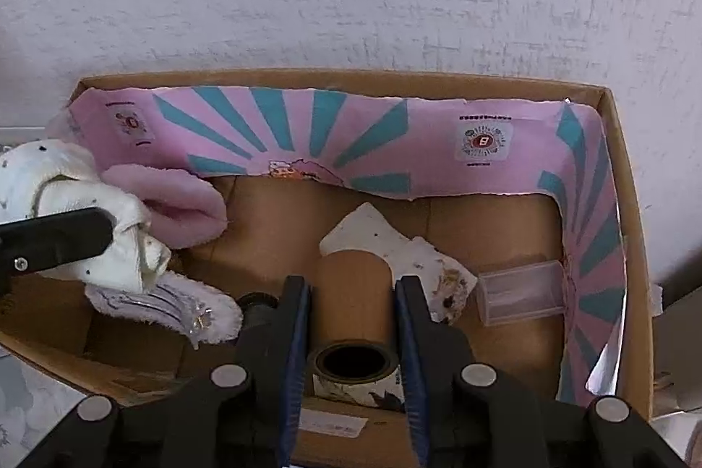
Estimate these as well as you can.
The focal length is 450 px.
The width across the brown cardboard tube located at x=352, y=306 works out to 0.020 m.
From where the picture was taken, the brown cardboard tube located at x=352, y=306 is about 0.109 m away.
